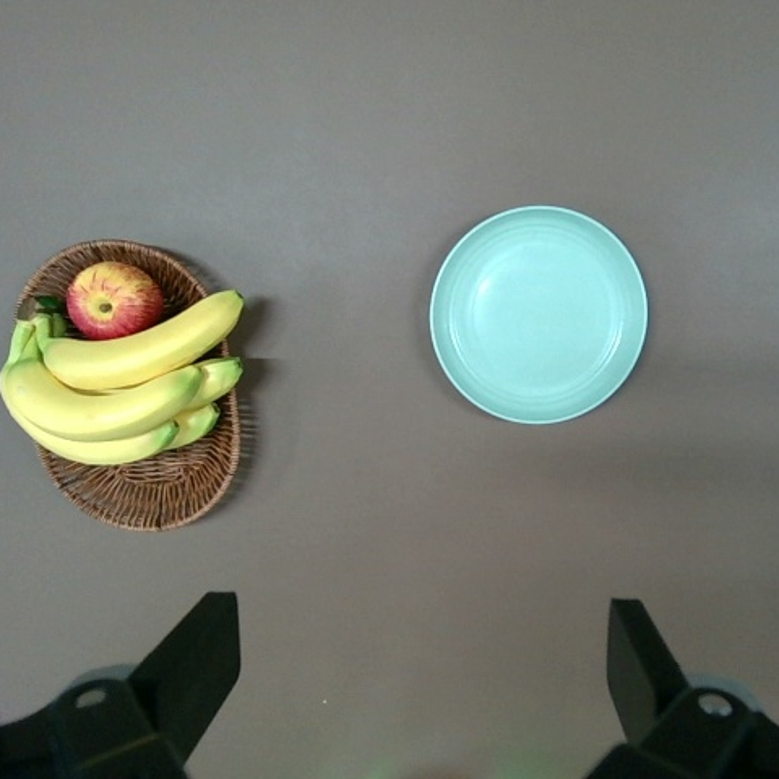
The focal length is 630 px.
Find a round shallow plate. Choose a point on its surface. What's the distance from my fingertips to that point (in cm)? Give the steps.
Where the fingertips would meet: at (424, 634), depth ≈ 16.4 cm
Round shallow plate: at (541, 296), depth ≈ 59.1 cm
Ahead = object depth - fingertip depth = 59.1 - 16.4 = 42.7 cm
Right of the fingertips ≈ 8.2 cm
Down from the fingertips ≈ -15.6 cm
Straight-line distance = √(ahead² + right² + down²) = √(42.7² + 8.2² + (-15.6)²) = 46.2 cm
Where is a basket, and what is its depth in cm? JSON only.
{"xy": [164, 490], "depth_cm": 63.0}
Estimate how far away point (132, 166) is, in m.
0.58
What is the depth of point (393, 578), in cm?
65.0
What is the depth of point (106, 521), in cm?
61.5
